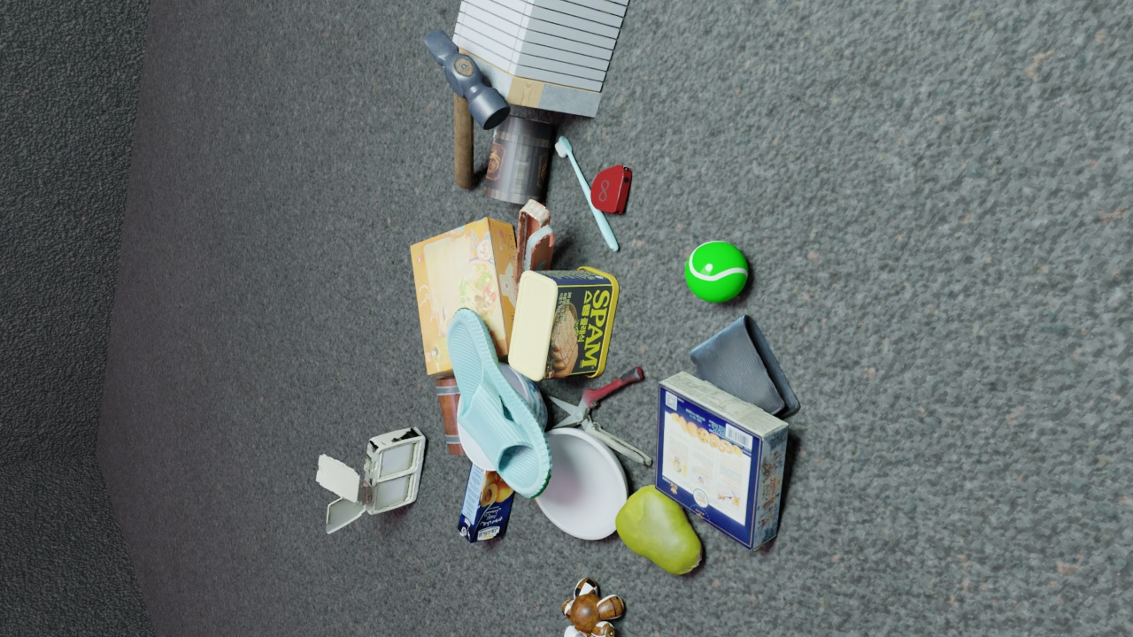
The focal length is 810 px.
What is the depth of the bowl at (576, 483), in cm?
103.4
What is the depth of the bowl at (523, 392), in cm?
110.3
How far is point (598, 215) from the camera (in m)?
1.025
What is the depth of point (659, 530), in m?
0.917
